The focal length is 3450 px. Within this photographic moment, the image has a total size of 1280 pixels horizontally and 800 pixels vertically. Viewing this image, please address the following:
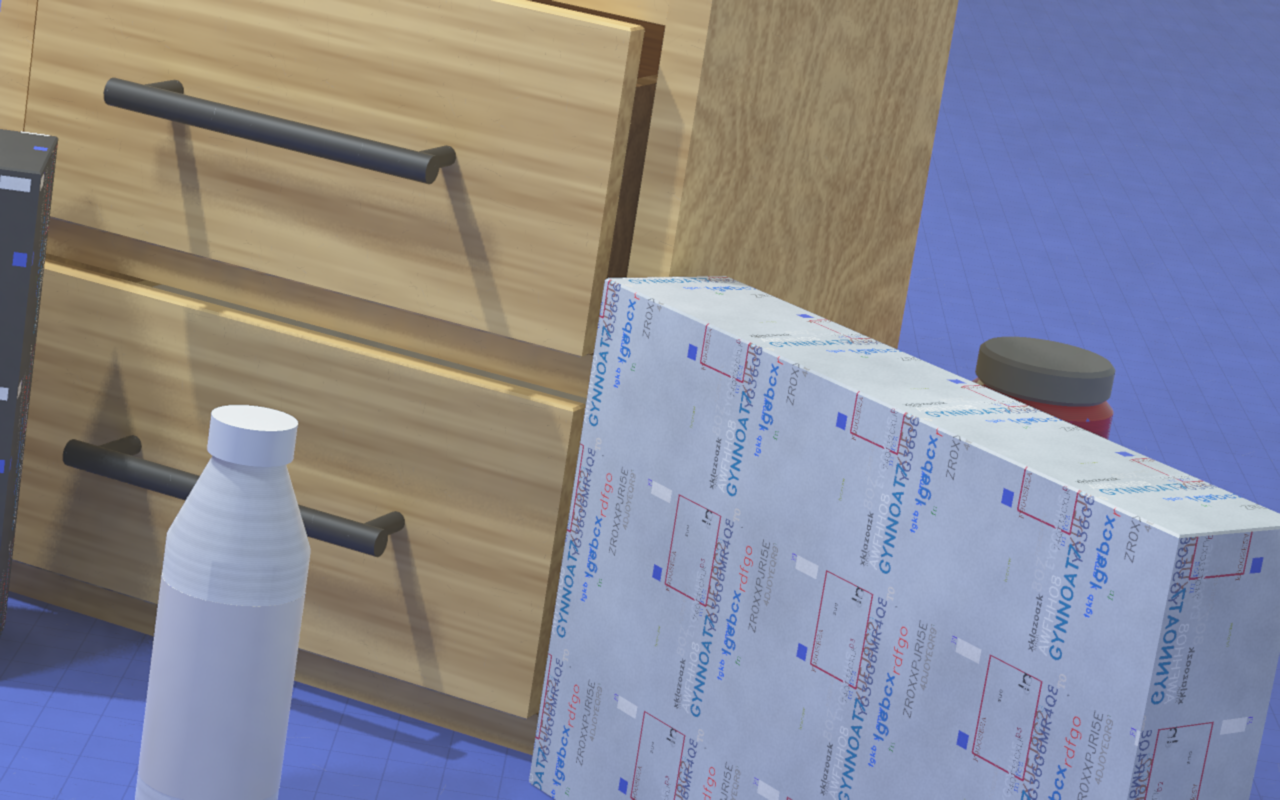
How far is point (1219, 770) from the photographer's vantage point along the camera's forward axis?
1089 mm

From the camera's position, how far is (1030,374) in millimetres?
1440

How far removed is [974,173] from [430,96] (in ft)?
4.850

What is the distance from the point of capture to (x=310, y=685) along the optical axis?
4.541ft

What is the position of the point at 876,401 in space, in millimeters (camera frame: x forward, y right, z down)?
(1151, 79, 1)

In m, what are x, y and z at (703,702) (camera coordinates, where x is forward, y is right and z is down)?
(1.230, 0.023, 0.108)

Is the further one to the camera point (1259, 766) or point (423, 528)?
point (1259, 766)

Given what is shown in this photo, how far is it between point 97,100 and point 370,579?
21.8 centimetres

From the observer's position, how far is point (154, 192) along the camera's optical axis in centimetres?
136.1

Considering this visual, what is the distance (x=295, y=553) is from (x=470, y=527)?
138 millimetres

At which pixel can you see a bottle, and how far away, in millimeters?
(228, 620), 1193 millimeters

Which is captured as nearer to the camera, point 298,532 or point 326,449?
point 298,532

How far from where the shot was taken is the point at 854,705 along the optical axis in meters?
1.165

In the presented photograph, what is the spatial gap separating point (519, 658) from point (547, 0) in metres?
0.382

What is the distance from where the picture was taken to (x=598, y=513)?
4.182 ft

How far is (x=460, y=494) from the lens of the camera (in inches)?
52.20

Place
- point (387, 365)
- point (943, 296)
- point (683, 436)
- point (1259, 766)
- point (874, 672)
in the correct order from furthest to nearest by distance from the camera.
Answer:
1. point (943, 296)
2. point (1259, 766)
3. point (387, 365)
4. point (683, 436)
5. point (874, 672)

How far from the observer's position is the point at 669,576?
4.076 ft
